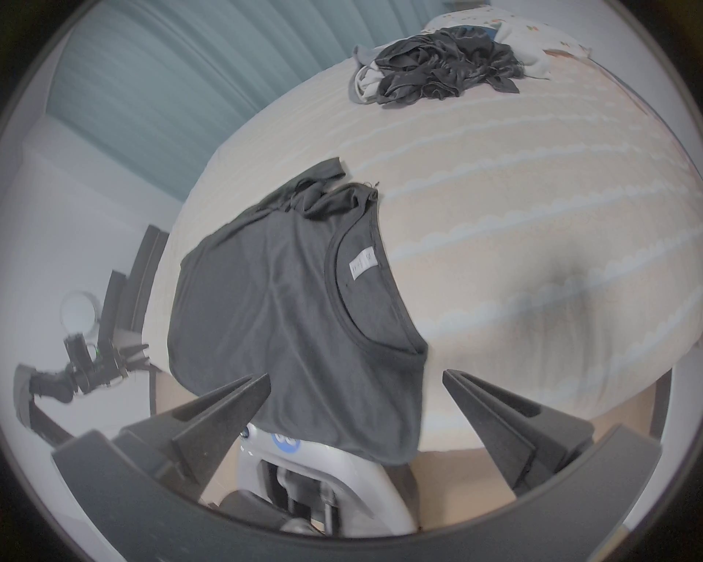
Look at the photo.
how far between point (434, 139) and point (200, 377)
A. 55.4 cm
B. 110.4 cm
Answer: A
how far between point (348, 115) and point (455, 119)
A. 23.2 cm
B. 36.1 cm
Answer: A
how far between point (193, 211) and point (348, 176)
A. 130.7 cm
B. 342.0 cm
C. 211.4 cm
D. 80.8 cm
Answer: D
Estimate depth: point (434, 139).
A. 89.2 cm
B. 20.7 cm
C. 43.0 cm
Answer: B
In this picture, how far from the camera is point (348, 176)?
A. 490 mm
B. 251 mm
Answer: B
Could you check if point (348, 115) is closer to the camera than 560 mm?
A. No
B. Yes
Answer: B
